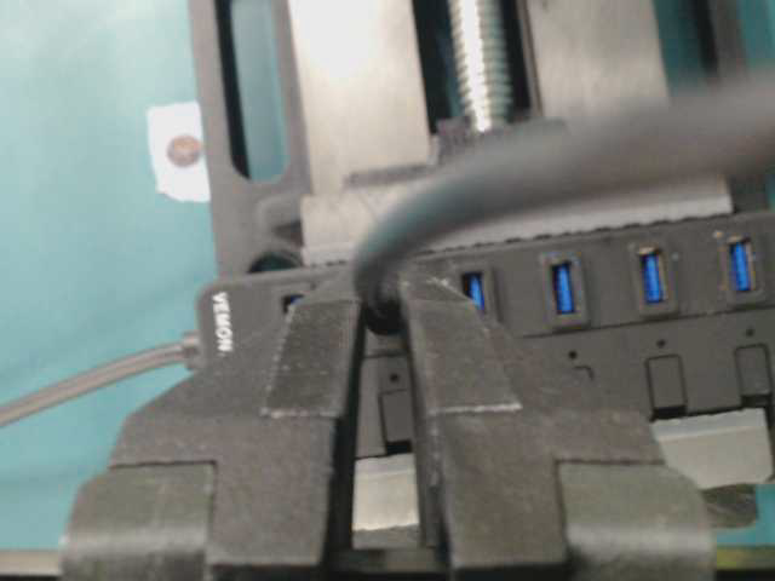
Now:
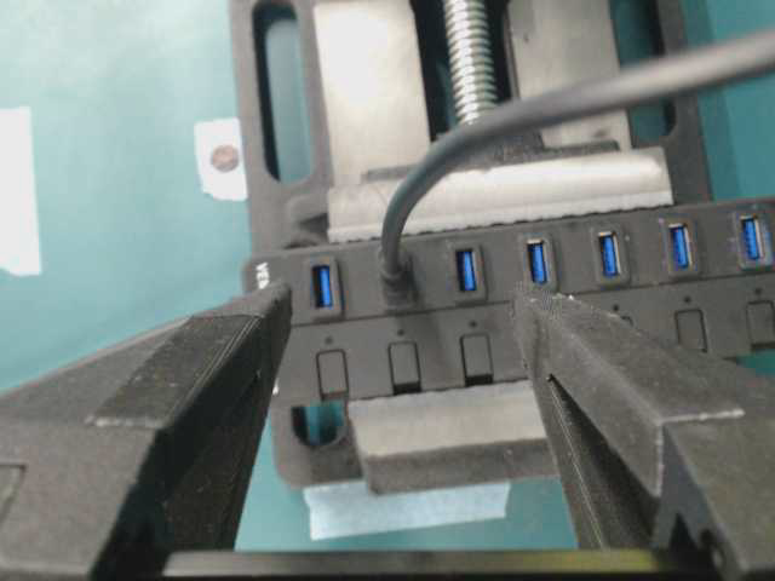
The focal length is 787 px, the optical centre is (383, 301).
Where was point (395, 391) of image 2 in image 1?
[387, 451]
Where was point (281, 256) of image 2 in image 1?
[244, 283]
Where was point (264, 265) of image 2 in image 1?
[222, 295]
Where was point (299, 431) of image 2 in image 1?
hidden
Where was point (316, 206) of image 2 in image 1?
[293, 210]
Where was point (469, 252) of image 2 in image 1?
[478, 275]
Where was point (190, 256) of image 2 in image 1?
[144, 268]
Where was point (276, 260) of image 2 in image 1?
[237, 290]
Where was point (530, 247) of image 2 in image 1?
[555, 269]
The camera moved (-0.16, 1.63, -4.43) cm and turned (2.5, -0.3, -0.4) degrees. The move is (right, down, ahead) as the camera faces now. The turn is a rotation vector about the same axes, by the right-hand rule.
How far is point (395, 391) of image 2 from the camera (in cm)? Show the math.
In image 1: (387, 451)
Lens distortion: small
Corrected for the turn = (387, 451) rotated by (-2.5, 0.3, 0.4) degrees = (390, 487)
Disparity in y = 487 - 391 = 96 px
Pixels from centre = 487 - 301 = 186 px
Depth = (focal length × move down - pixels from centre × move ahead) / disparity = (787 × 1.63 - 186 × (-4.43)) / 96 = (1282.81 - (-823.98)) / 96 = 2106.79 / 96 = 21.9 cm
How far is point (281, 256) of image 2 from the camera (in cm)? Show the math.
In image 1: (244, 283)
Lens distortion: small
Corrected for the turn = (244, 283) rotated by (-2.5, 0.3, 0.4) degrees = (248, 316)
Disparity in y = 316 - 256 = 60 px
Pixels from centre = 316 - 301 = 15 px
Depth = (focal length × move down - pixels from centre × move ahead) / disparity = (787 × 1.63 - 15 × (-4.43)) / 60 = (1282.81 - (-66.45)) / 60 = 1349.26 / 60 = 22.5 cm
